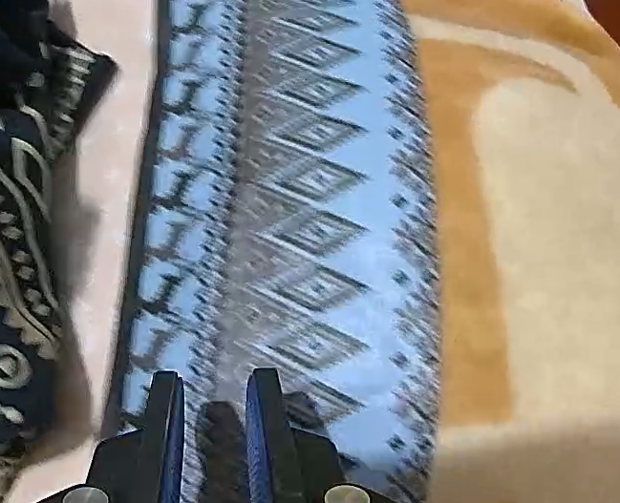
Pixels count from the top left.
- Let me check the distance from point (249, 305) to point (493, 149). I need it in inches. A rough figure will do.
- 3 in
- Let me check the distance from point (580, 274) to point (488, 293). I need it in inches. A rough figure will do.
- 1 in
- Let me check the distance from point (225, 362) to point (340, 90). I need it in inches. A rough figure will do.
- 3 in
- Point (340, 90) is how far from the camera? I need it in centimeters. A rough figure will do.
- 17 cm
